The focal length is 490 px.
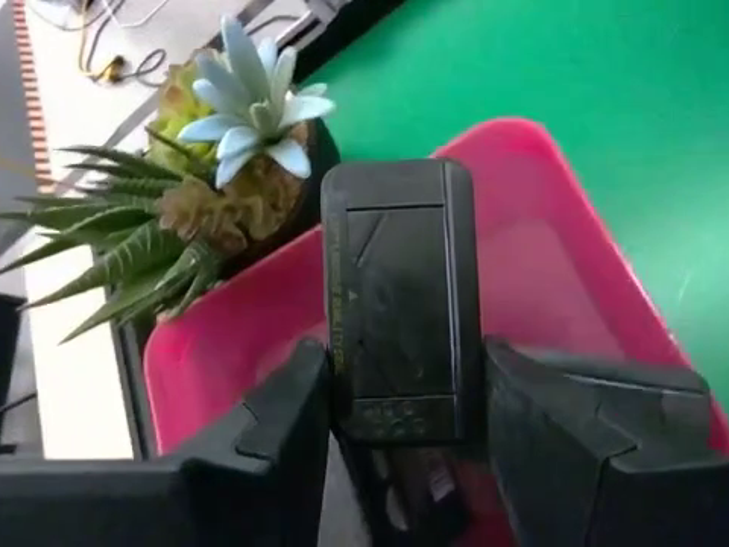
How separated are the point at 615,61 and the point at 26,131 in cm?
282.4

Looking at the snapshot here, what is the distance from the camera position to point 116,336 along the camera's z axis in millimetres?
309

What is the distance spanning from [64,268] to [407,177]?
14.29 inches

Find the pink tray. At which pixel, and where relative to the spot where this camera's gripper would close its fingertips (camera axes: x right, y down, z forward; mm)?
[579,259], offset (80, -26, 94)

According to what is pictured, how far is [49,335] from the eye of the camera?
36.7 cm

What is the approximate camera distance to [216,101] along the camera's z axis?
0.616 feet

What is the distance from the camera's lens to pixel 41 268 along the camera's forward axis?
39.0 centimetres

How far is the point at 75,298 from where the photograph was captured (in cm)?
35.9

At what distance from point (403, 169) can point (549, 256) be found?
5.13 inches

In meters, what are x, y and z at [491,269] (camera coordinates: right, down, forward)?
(0.057, -0.002, 0.222)

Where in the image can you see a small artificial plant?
[231, 169]

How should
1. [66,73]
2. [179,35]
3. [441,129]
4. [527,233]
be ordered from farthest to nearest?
[66,73] > [179,35] > [441,129] > [527,233]

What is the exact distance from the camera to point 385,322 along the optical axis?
96 mm

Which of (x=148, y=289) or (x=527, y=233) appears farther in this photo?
(x=527, y=233)

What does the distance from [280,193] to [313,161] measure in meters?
0.023

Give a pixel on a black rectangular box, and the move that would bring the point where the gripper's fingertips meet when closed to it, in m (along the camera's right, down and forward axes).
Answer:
[397,274], offset (-0.002, -0.020, -0.012)

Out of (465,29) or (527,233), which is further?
(465,29)

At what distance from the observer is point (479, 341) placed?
9.7 cm

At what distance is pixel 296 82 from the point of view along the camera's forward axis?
30.7cm

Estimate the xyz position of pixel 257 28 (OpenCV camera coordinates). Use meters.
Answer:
(-0.070, -0.161, 0.321)
